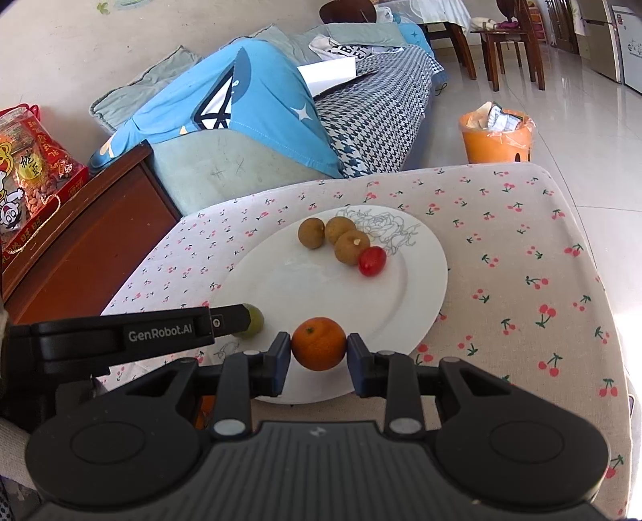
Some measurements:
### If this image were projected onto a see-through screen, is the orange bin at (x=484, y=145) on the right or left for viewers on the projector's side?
Right

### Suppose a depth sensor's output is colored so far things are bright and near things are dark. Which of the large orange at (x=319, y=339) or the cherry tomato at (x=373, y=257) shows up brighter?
The cherry tomato

